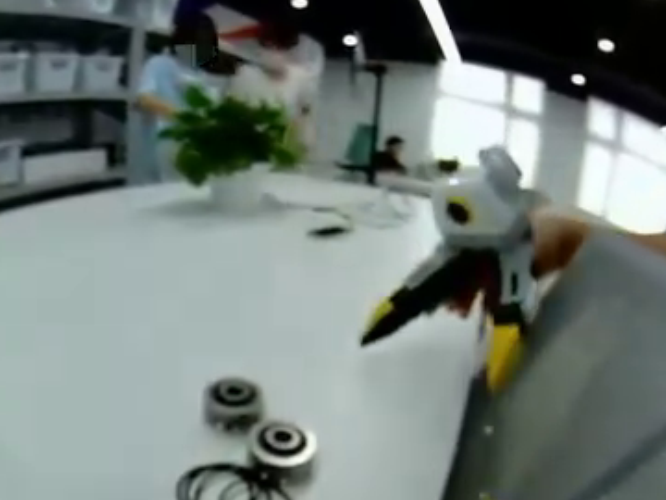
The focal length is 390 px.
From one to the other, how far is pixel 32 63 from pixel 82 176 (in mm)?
886

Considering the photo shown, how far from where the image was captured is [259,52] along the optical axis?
11.209 feet

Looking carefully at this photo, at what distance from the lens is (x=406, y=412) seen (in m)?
0.288

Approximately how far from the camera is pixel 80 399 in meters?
0.228

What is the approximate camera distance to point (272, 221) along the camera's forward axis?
0.882m

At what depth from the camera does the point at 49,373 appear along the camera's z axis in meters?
0.247

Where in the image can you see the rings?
(239, 499)

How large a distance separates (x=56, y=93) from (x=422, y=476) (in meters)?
2.397

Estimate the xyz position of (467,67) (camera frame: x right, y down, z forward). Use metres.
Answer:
(1.726, -2.296, 4.320)

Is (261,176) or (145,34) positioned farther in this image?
(145,34)

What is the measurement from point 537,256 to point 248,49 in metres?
3.737

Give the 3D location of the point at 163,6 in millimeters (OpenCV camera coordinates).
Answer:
(-1085, -1887, 2326)

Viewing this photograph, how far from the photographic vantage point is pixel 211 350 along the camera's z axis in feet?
1.075

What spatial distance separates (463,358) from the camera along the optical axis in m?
0.393

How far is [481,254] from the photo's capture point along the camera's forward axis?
0.339m

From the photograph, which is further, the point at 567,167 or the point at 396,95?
the point at 396,95

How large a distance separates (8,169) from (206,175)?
1.755 metres
